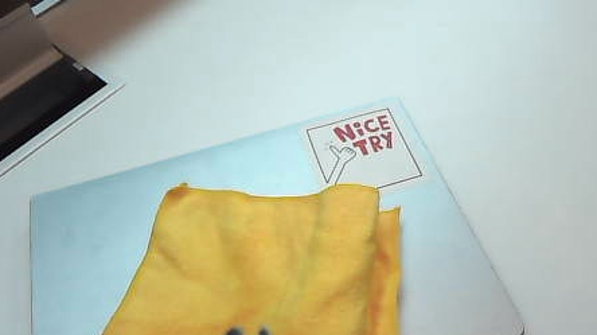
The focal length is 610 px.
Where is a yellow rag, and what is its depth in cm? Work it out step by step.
Position in the image: (304, 268)
Edge pixels: (120, 306), (397, 306)
Size in the image = 397 - 120 = 277 px
True size ≈ 18.9 cm
Depth = focal length * true size / size in the image = 610 * 18.9 / 277 = 41.6 cm
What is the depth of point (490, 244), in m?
0.475
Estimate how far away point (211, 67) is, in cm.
61.3
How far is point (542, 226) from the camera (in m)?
0.482
